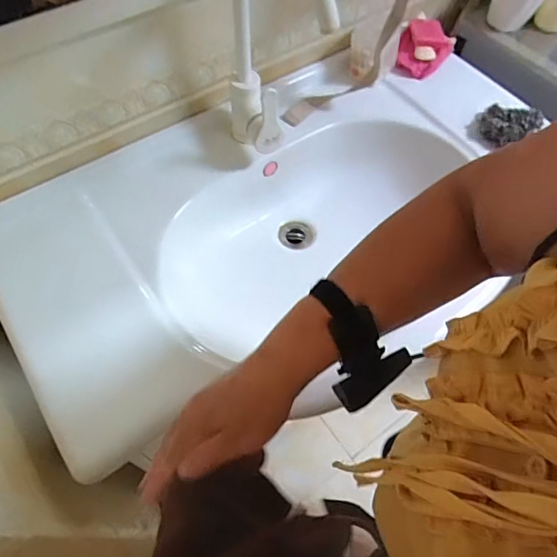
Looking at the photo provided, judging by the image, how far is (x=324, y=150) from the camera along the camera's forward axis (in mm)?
824

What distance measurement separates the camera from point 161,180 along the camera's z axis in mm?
721

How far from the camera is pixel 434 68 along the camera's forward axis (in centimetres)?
85.5

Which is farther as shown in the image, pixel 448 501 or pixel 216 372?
pixel 216 372

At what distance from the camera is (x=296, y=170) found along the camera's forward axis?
0.83m

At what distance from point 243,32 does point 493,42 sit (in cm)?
59.0

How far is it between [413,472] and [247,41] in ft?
1.97

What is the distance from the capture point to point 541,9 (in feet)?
2.87

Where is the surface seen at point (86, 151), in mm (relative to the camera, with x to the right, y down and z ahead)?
(-291, -192, 683)

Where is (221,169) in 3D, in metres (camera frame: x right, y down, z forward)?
(-0.096, -0.184, 0.761)

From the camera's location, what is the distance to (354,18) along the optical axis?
0.84 meters

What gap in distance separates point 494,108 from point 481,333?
676mm

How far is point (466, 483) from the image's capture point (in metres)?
0.22

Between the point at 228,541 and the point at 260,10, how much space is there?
28.29 inches

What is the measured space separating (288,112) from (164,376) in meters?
0.51

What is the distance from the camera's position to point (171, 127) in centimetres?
73.6

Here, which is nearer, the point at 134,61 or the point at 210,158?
the point at 134,61

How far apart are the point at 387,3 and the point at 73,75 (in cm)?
63.0

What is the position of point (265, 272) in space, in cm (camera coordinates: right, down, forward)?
(-2.2, -1.1, 78.4)

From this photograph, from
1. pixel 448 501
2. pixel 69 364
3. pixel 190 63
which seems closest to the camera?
pixel 448 501

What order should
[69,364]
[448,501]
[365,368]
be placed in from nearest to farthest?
1. [448,501]
2. [365,368]
3. [69,364]

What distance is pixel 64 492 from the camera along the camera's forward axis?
0.53m

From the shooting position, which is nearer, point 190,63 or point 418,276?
point 418,276
